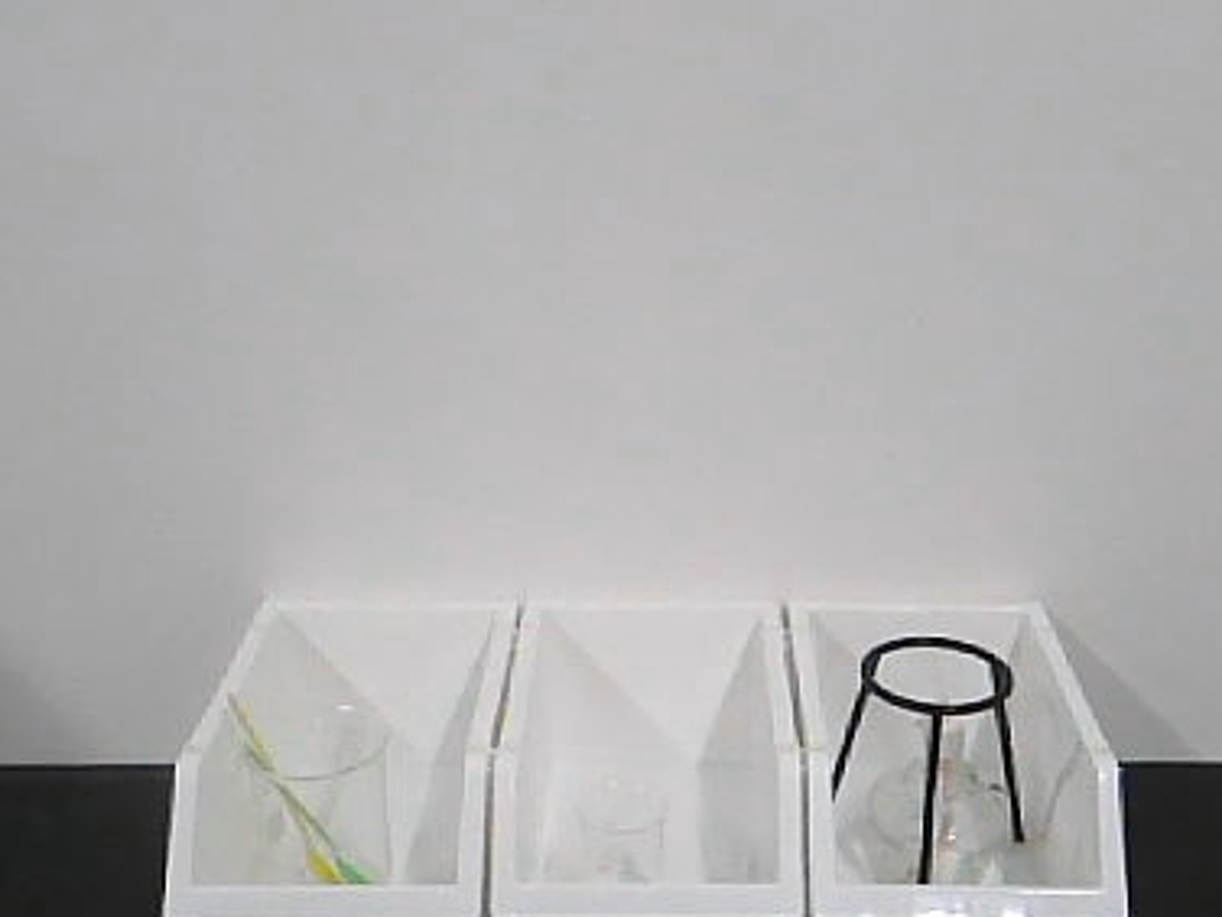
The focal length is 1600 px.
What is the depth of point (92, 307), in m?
0.899
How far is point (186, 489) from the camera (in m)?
0.934
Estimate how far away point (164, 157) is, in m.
0.865
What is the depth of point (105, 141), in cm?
86.1
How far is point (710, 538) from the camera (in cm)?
95.4
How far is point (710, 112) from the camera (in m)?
0.851
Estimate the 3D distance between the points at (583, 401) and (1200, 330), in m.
0.352
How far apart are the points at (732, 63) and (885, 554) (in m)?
0.293
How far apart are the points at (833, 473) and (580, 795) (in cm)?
24.8
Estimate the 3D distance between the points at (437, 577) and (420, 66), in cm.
29.2
